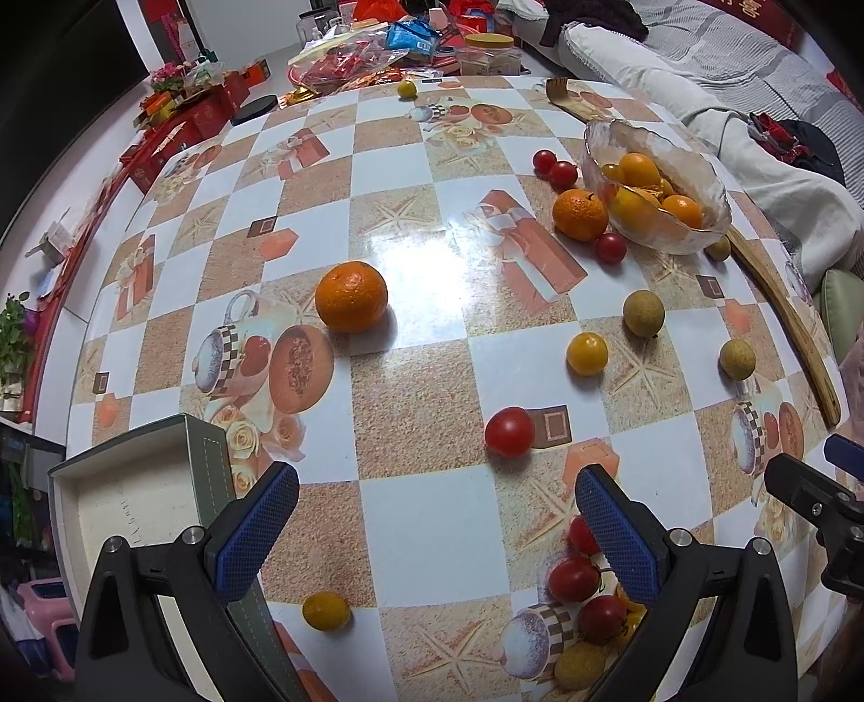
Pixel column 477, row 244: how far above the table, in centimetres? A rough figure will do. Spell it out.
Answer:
Zero centimetres.
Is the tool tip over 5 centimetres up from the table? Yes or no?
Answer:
No.
